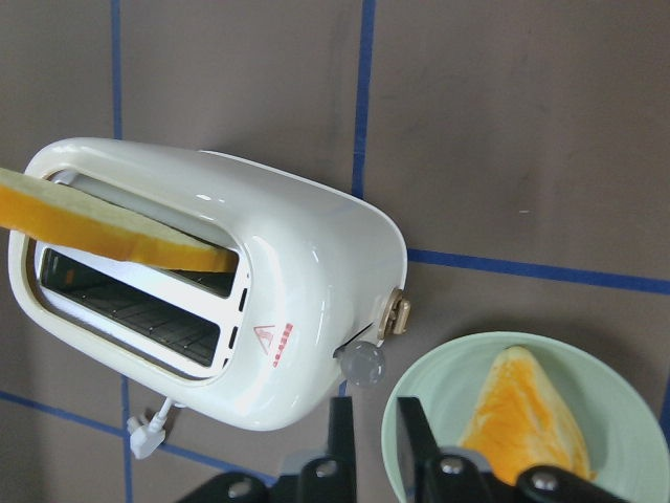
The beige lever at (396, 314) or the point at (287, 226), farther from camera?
beige lever at (396, 314)
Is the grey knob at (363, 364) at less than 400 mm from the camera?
Yes.
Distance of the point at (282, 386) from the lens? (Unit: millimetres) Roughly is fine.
248
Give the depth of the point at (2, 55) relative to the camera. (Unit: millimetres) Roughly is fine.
503
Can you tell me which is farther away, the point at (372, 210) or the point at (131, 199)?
point at (372, 210)
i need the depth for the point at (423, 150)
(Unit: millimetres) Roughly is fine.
369
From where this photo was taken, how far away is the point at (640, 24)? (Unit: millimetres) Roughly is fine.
308
